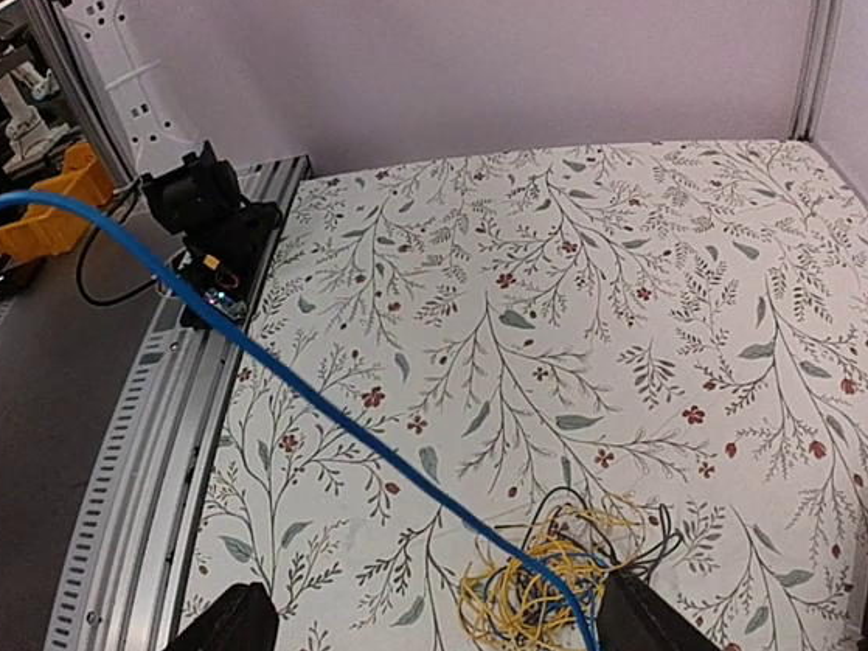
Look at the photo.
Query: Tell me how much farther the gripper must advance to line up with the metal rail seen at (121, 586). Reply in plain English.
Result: The approach-axis offset between the TCP and the metal rail seen at (121, 586) is 0.161 meters.
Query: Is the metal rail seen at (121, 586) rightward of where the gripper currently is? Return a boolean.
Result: false
